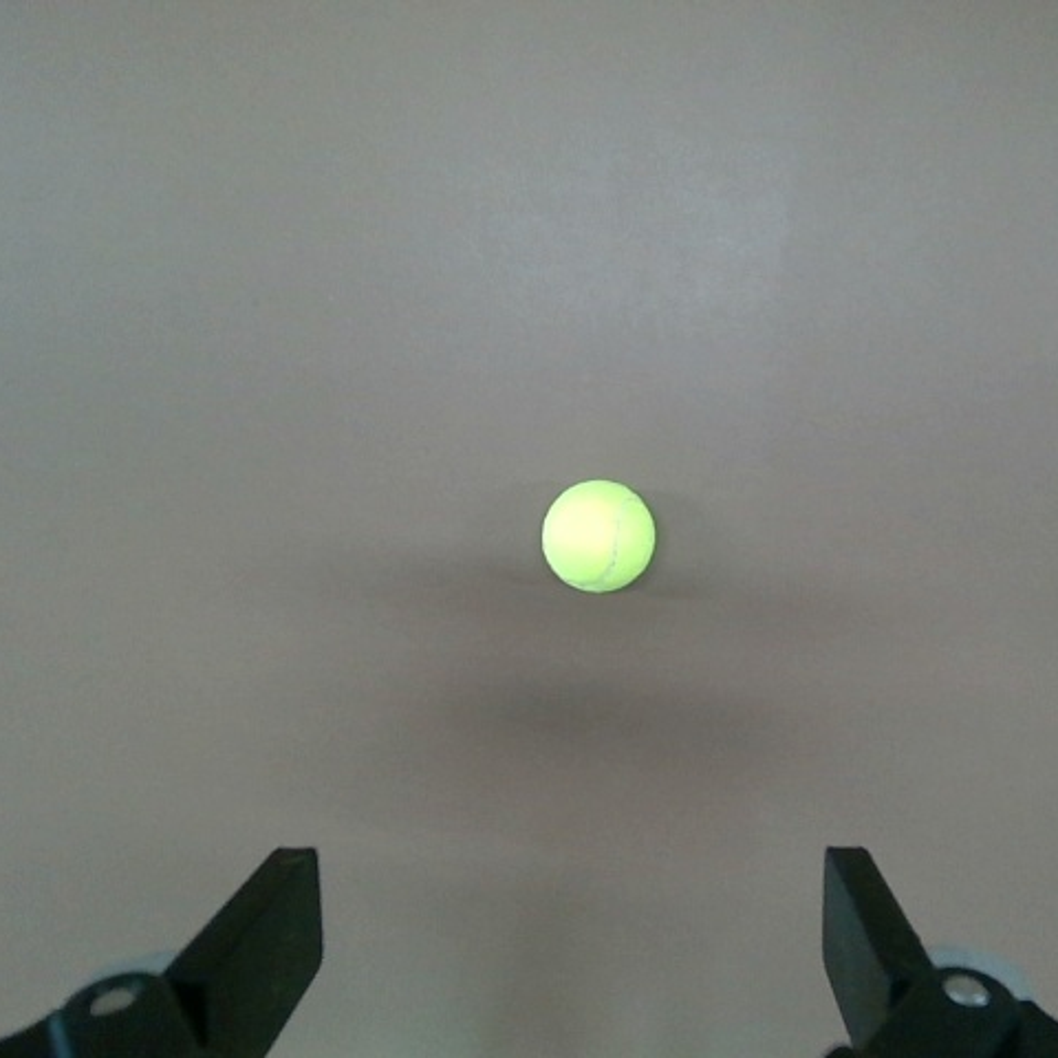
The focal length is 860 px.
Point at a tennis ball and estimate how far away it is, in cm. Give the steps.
Location: (600, 530)
Edge pixels: (543, 536), (653, 536)
Apparent size = 653 - 543 = 110 px
True size ≈ 6.4 cm
Depth = focal length * true size / apparent size = 860 * 6.4 / 110 = 50.0 cm
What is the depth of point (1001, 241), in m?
0.508
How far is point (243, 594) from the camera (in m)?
0.553
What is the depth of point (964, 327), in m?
0.517
